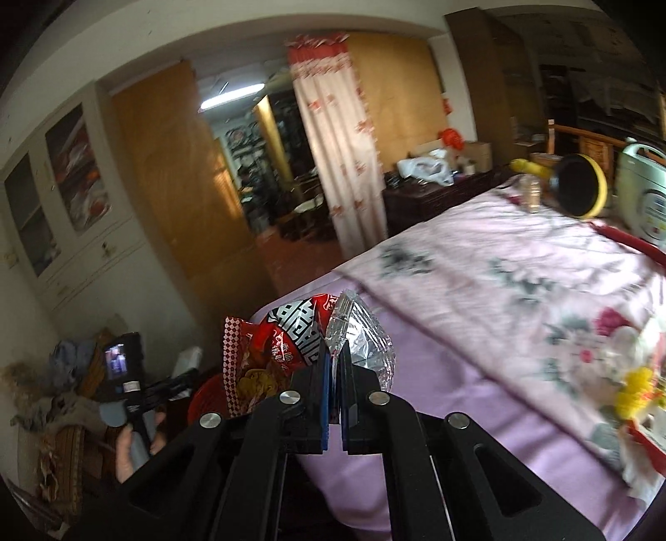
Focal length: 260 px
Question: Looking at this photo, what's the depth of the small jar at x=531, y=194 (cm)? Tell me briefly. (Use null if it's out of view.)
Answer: I'd estimate 42.2cm.

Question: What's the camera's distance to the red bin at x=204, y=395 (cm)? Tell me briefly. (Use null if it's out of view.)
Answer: Depth: 52.5cm.

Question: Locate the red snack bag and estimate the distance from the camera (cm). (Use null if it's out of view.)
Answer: x=287, y=346, 13.6cm

